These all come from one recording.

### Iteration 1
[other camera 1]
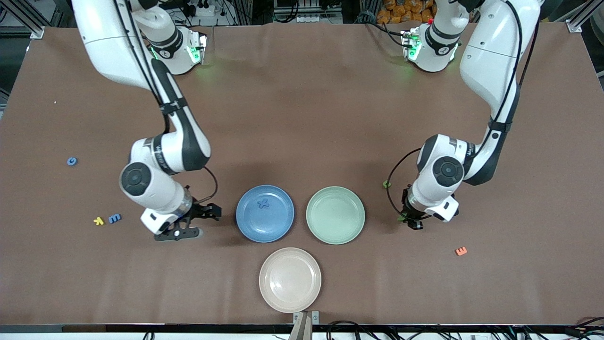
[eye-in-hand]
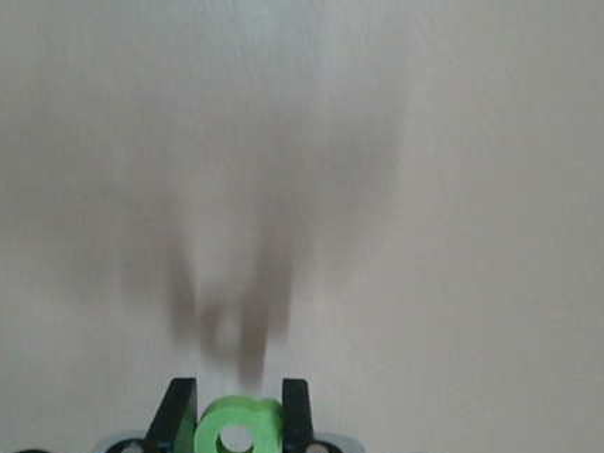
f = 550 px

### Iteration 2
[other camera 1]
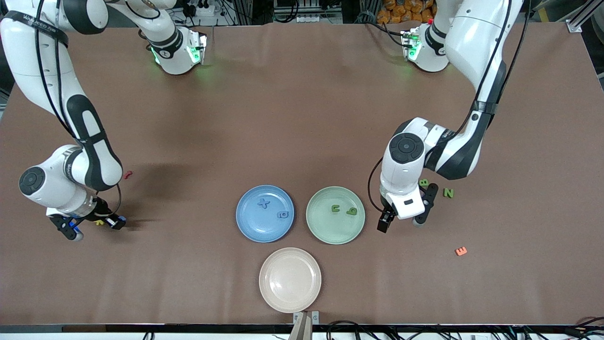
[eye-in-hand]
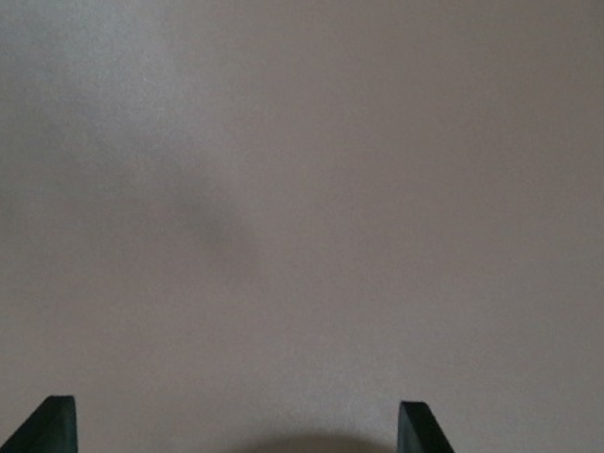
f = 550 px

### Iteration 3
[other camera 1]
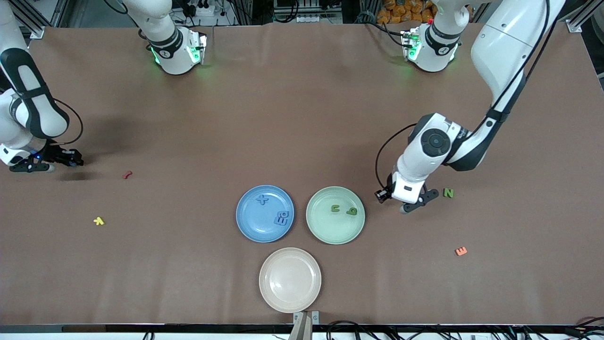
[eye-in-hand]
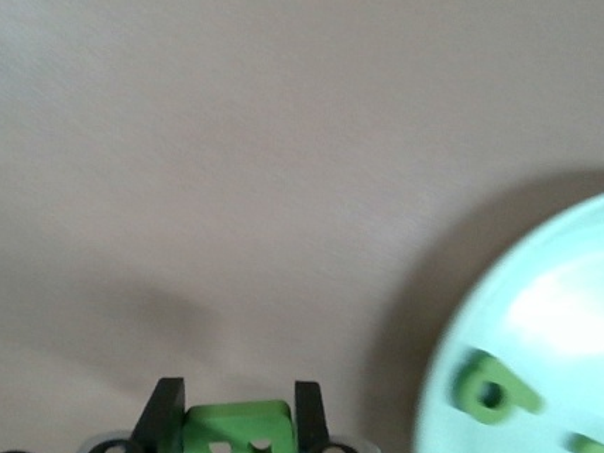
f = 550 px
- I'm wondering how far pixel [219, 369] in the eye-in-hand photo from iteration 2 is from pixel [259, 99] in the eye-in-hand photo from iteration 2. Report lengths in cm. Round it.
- 14 cm
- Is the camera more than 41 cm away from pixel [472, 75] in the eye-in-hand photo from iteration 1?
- no
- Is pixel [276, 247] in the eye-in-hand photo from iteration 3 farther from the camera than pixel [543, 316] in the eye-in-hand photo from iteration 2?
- no
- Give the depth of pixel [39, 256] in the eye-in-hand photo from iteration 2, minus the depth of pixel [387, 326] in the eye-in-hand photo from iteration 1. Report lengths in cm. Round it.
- 6 cm
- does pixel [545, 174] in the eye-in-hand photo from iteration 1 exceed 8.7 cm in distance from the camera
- yes
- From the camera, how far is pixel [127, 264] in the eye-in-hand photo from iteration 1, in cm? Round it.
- 18 cm
